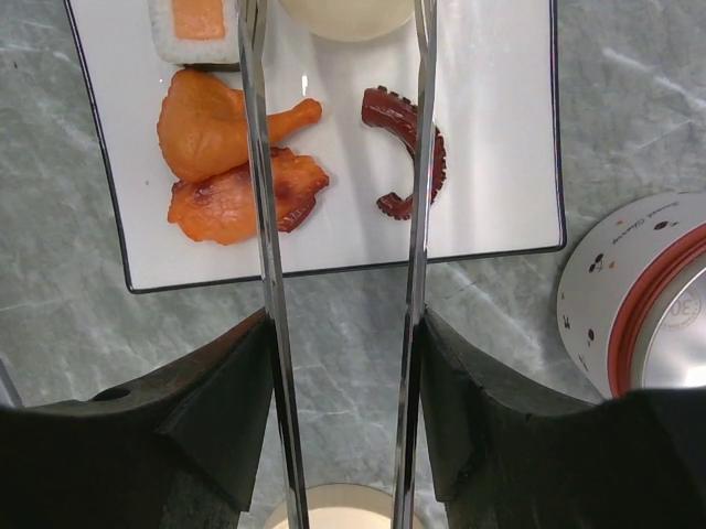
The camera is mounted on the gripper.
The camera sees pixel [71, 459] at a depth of 0.049 metres.
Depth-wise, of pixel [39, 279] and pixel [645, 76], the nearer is pixel [645, 76].
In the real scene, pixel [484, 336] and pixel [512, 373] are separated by 0.161 metres, point to point.
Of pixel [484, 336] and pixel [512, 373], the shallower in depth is pixel [512, 373].
